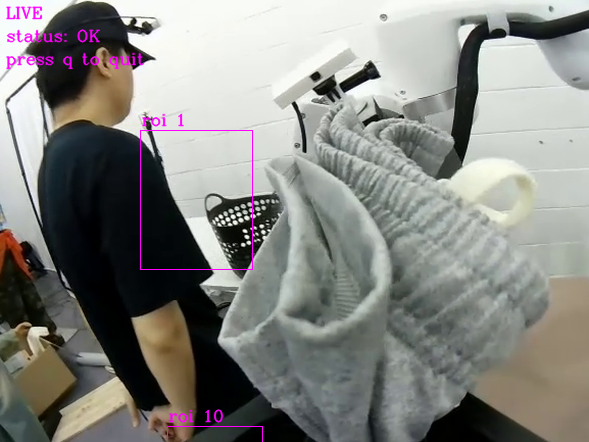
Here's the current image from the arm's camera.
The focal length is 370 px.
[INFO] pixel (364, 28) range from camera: 153 centimeters
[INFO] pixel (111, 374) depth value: 207 centimeters
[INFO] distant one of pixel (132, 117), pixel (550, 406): pixel (132, 117)
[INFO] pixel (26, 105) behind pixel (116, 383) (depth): 66 centimeters
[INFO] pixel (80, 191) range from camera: 45 centimeters
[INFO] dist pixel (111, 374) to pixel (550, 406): 240 centimeters
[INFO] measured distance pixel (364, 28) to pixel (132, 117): 158 centimeters
